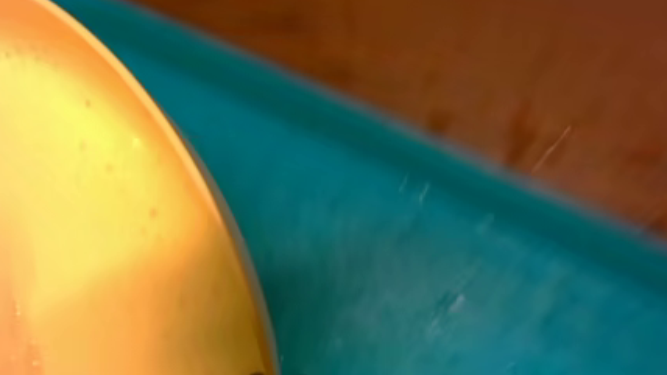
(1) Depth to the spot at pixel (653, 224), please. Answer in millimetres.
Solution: 215 mm
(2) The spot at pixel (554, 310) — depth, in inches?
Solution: 7.9 in
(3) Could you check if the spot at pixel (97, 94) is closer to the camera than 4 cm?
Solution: no
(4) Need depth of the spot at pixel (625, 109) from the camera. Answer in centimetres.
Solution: 22.9 cm
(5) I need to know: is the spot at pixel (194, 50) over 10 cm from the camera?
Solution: yes
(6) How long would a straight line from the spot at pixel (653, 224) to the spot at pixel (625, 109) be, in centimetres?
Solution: 5.0 cm
